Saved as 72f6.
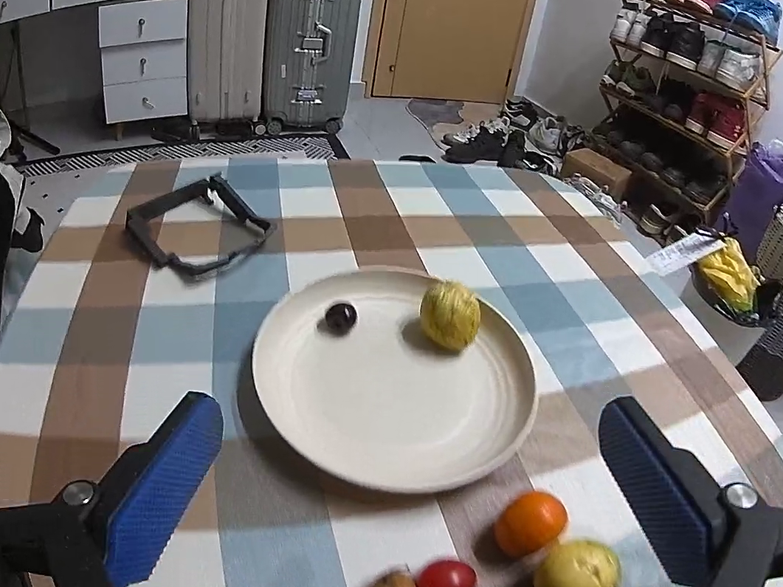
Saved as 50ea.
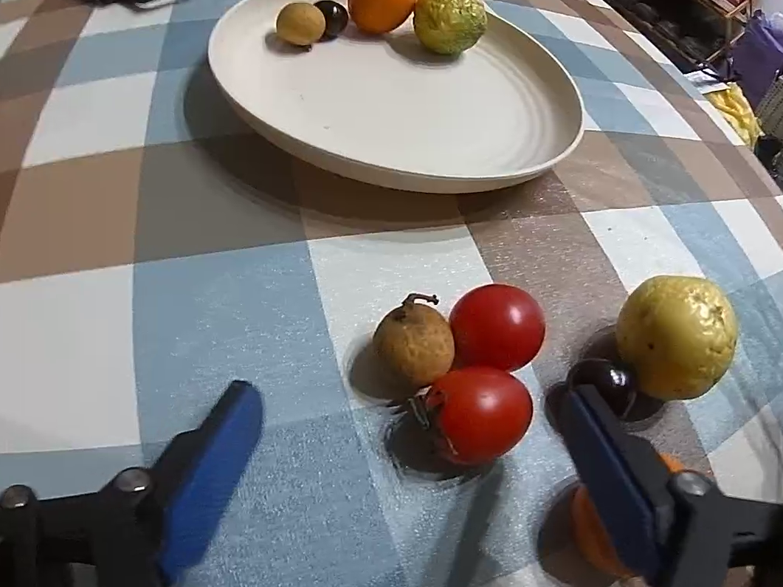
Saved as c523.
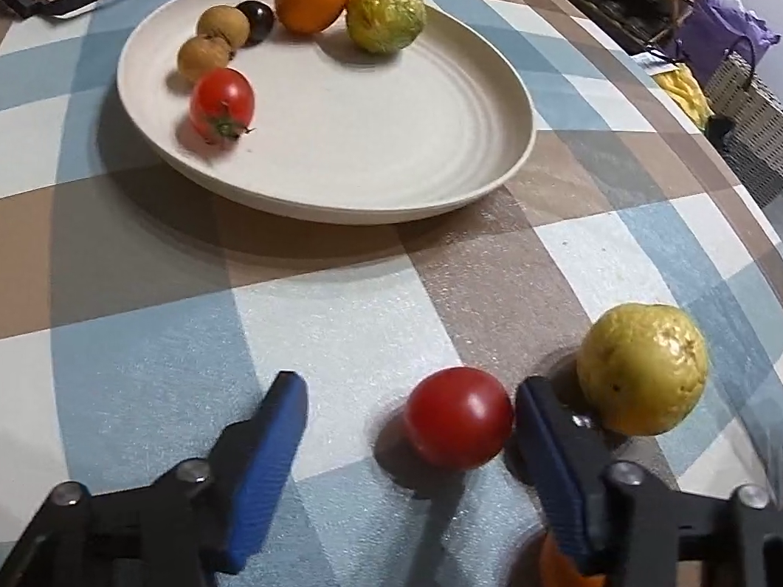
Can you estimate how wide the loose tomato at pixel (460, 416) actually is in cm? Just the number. 3.0
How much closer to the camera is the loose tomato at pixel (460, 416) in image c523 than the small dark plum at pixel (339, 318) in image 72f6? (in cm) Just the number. 22.5
